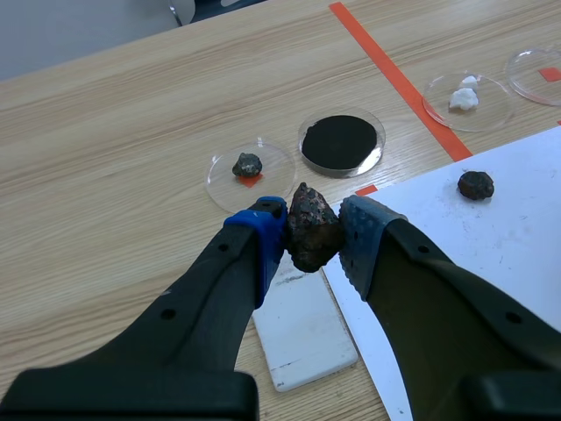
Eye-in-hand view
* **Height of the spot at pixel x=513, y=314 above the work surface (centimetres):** 19
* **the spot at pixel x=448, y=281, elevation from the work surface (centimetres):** 18
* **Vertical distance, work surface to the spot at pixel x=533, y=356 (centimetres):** 20
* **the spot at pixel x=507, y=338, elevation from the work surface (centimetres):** 19
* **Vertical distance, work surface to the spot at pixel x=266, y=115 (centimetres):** 0
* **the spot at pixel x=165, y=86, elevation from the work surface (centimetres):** 0
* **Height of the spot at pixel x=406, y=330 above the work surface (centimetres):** 16
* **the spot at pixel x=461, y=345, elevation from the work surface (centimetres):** 18
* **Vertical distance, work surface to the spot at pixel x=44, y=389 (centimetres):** 22
